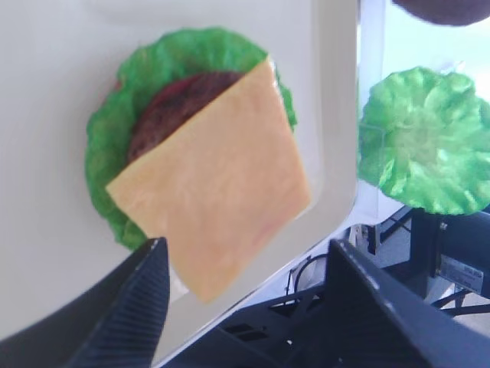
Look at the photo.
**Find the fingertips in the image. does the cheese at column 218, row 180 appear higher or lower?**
In the image, the cheese at column 218, row 180 appears higher than the fingertips.

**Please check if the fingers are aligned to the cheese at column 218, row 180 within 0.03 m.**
Yes

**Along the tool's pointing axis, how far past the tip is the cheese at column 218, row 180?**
About 5.0 cm, forward only.

